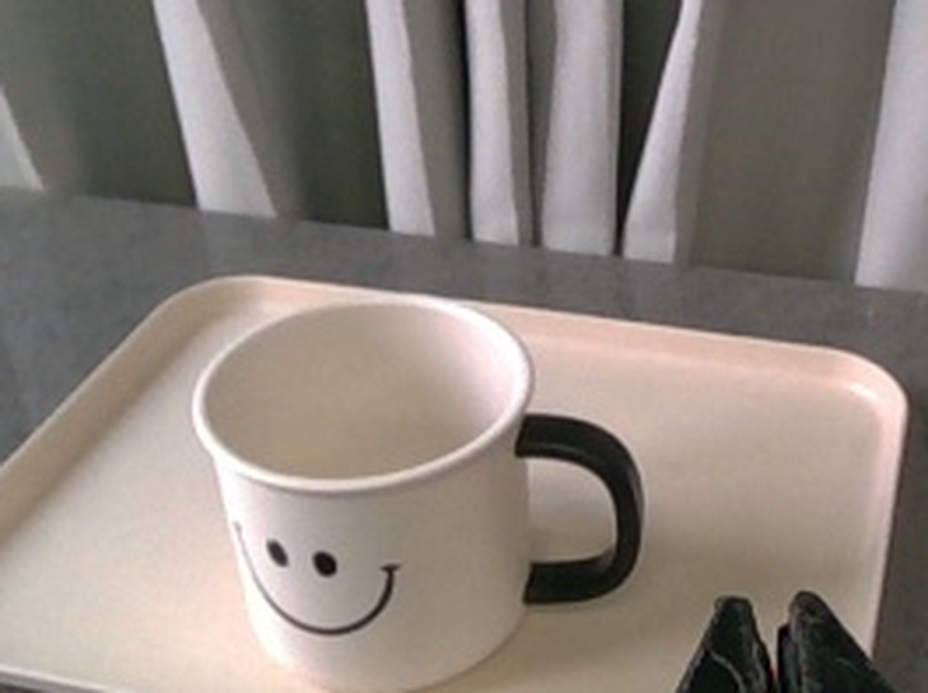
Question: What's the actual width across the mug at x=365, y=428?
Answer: My estimate is 10.6 centimetres.

